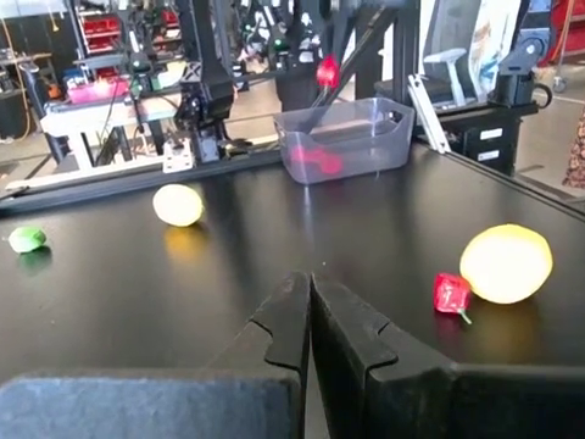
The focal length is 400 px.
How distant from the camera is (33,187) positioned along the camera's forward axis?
663 millimetres

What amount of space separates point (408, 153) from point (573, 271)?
1.139 ft

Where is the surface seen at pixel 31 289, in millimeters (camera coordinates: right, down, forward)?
(-280, 75, 408)

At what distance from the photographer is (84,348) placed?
32.1 centimetres

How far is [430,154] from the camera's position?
0.641 m

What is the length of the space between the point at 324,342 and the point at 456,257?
33.5 centimetres

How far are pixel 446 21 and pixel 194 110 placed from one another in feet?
7.249

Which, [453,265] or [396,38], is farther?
[396,38]

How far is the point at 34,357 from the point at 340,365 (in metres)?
0.340

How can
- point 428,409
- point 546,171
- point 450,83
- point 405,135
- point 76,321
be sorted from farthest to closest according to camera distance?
1. point 546,171
2. point 450,83
3. point 405,135
4. point 76,321
5. point 428,409

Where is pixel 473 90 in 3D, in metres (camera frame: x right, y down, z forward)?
(1.018, -0.725, 2.267)

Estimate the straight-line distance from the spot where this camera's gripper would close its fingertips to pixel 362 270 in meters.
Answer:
0.279

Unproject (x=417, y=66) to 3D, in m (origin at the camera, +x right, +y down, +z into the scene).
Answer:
(0.212, -0.260, 0.682)

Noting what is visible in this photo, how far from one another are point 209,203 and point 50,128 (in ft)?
4.204

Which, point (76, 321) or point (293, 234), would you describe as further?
point (293, 234)

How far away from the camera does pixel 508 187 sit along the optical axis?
509 millimetres

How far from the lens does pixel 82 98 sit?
1.583 m

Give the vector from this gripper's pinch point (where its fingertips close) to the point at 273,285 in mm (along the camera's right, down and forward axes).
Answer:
(-24, 43, 263)

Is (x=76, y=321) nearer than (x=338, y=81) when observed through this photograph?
Yes

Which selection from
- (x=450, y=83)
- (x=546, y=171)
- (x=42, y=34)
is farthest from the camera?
(x=42, y=34)

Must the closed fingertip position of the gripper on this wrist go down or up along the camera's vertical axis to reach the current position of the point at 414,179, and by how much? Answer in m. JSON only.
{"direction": "up", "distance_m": 0.075}

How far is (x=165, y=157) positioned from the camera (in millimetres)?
708

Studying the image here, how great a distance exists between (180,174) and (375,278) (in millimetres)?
411

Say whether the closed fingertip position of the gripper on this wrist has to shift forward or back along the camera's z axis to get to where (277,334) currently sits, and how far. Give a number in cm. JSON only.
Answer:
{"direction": "back", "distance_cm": 4.1}

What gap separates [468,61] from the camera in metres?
2.253

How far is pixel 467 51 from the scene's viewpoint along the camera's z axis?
7.438 feet

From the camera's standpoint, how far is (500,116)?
0.754 meters
